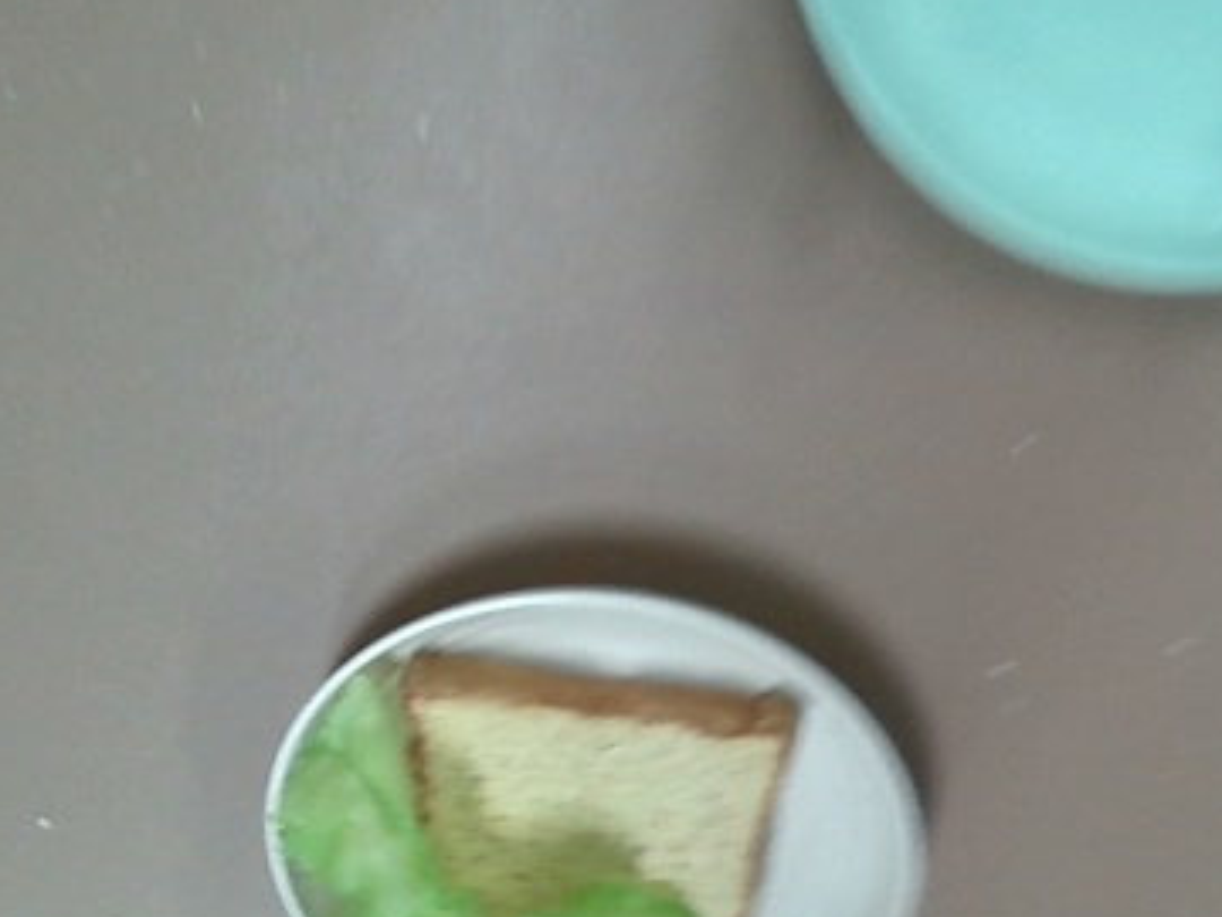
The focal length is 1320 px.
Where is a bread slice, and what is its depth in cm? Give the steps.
Position in the image: (646, 779)
Edges: (429, 828), (763, 871)
Size in the image = √((763 − 429)² + (871 − 828)²) = 337 px
Physical size ≈ 10.5 cm
Distance from the camera = focal length × physical size / size in the image = 1320 × 10.5 / 337 = 41.1 cm
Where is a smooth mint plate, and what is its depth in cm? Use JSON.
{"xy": [1196, 15], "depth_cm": 30.2}
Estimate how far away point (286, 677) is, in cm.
40.9
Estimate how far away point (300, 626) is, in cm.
39.9
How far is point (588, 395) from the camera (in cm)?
35.9
